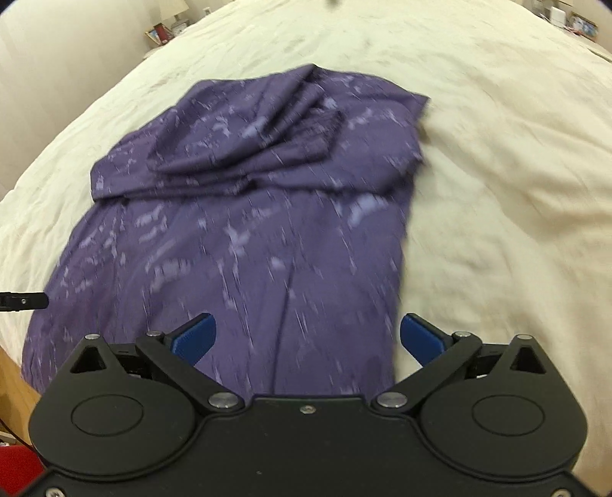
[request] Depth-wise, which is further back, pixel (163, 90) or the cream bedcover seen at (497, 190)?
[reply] pixel (163, 90)
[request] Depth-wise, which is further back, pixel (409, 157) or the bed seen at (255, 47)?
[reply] bed seen at (255, 47)
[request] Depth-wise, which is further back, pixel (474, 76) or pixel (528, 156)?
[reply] pixel (474, 76)
